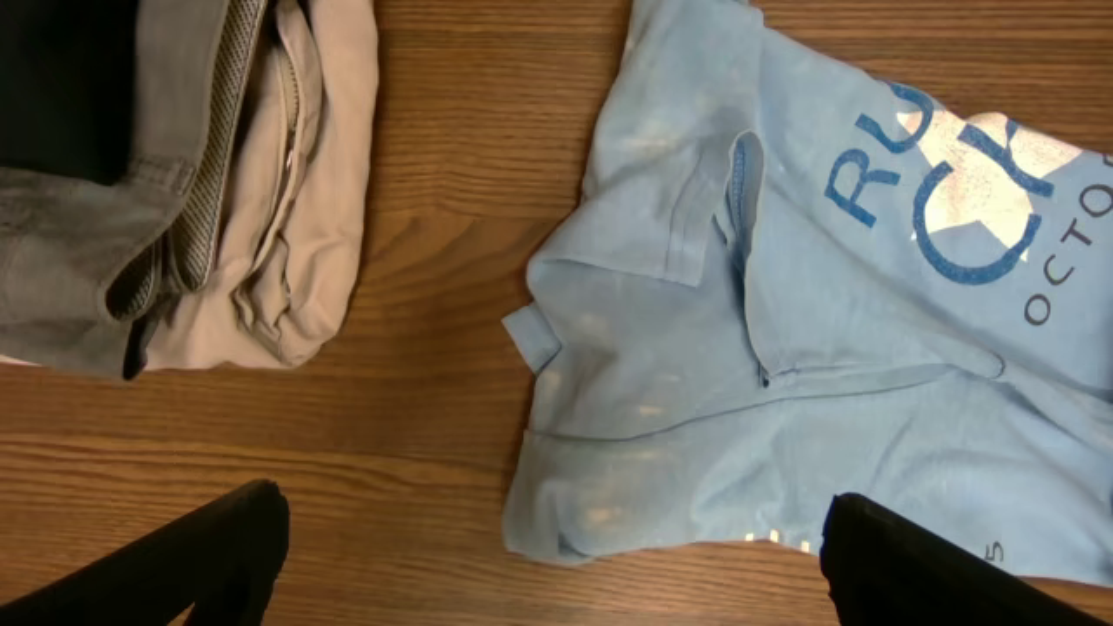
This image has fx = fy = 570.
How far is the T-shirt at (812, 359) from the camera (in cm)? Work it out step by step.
Actual size ≈ 22.3 cm
Edges: (805, 549), (824, 57)
Size in the image = sqrt((824 - 805)^2 + (549 - 57)^2) = 492 px
Depth = focal length * actual size / size in the image = 570 * 22.3 / 492 = 25.8 cm
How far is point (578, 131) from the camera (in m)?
0.273
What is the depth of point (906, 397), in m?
0.256
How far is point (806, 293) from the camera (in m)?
0.250
